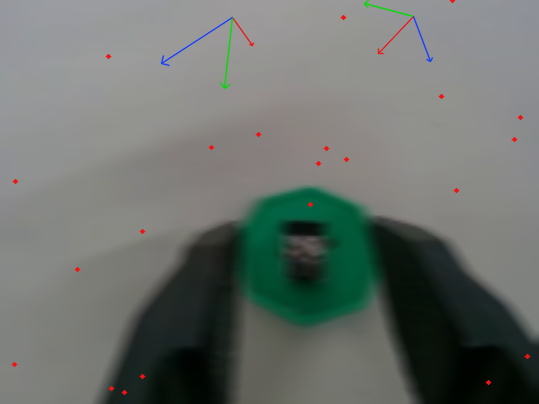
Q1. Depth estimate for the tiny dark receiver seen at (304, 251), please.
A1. 114 millimetres.

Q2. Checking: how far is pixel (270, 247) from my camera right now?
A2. 119 millimetres.

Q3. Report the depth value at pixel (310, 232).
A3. 117 millimetres.

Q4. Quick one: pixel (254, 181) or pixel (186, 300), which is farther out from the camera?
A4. Pixel (254, 181).

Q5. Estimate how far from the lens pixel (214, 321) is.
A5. 65 millimetres.

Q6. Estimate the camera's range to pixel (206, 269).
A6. 70 millimetres.

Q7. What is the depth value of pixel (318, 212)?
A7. 127 millimetres.

